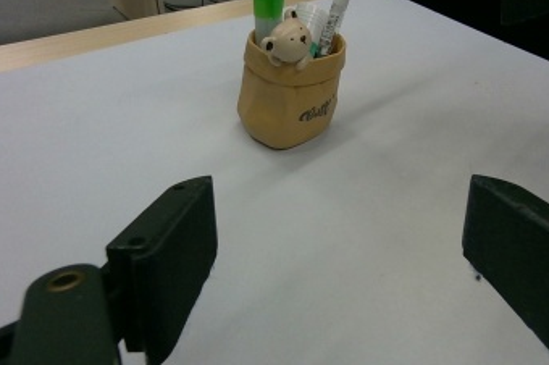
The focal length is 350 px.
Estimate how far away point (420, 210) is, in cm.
26.2
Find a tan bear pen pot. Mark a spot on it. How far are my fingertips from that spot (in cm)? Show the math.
Where the fingertips would meet: pixel (342, 194), depth ≈ 11.4 cm
Tan bear pen pot: pixel (288, 94), depth ≈ 25.2 cm
Ahead = object depth - fingertip depth = 25.2 - 11.4 = 13.8 cm
Right of the fingertips ≈ -2.7 cm
Down from the fingertips ≈ -6.3 cm
Total distance = √(ahead² + right² + down²) = √(13.8² + (-2.7)² + (-6.3)²) = 15.4 cm
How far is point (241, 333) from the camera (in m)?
0.184
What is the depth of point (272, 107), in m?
0.261
